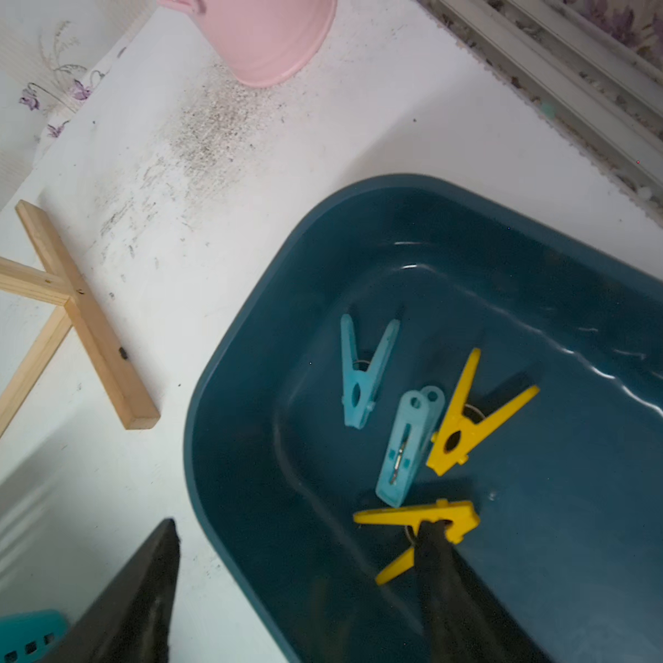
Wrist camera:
Query: Which horizontal and vertical shift centers the end effector on the pink cup (cm)? Roughly is fine. Leave out the unit. Use signs: + is right and up.
Result: [-2, 14]
Query: Along the approach direction, how far must the gripper still advance to reach the blue pin at pixel (361, 380) (cm)? Roughly is fine. Leave out the unit.
Result: 10
Query: Is the blue pin at pixel (361, 380) on the left or right of the gripper as seen in the photo?
Result: right
Query: If the gripper were to line up with the dark blue-grey tub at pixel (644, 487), would it shift left or right?
Result: right
